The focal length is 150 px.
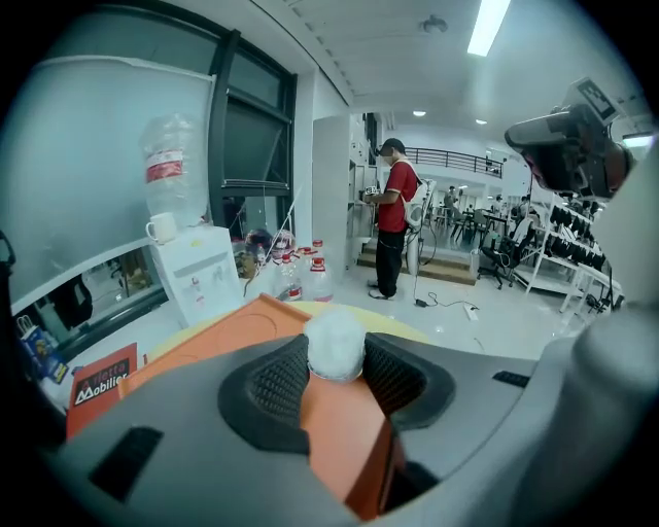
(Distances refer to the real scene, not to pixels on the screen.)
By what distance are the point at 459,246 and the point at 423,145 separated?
6281 millimetres

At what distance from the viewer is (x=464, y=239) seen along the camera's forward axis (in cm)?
306.2

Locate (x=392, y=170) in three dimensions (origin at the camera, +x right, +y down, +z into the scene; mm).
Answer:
(478, -712, 1066)

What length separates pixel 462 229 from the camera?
122.50 inches

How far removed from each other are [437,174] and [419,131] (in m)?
2.28

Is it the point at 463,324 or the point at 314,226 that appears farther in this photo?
the point at 314,226

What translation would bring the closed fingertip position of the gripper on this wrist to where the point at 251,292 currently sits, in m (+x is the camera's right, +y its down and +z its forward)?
(-0.588, 0.176, 0.940)

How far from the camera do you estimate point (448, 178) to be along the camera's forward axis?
607.2 centimetres

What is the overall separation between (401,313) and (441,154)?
858.5cm

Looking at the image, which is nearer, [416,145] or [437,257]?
[437,257]

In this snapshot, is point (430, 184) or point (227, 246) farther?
point (430, 184)

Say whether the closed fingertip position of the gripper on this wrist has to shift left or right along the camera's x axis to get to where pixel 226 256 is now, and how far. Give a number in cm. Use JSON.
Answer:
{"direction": "left", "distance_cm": 47.0}

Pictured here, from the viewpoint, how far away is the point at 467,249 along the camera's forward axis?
2.45 metres

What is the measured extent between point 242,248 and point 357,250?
153.1 cm

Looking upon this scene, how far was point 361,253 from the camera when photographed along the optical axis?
2445mm

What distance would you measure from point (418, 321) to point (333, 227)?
1244mm

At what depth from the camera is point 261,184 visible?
1.29m

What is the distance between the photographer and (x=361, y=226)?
72.61 inches

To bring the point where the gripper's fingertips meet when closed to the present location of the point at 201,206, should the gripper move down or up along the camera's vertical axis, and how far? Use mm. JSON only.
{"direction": "up", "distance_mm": 276}

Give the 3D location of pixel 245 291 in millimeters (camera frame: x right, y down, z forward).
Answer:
(-611, 217, 1017)

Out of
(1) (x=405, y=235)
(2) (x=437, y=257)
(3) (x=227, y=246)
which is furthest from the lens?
(2) (x=437, y=257)

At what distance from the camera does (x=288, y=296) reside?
1.25m

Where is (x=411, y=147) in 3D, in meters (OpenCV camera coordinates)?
(3.823, -5.462, 5.991)

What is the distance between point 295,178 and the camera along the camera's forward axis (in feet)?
5.33

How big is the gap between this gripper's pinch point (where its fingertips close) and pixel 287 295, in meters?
1.23

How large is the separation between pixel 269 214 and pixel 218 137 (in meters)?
1.15

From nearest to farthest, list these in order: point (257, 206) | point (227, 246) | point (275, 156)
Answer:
point (227, 246) < point (275, 156) < point (257, 206)
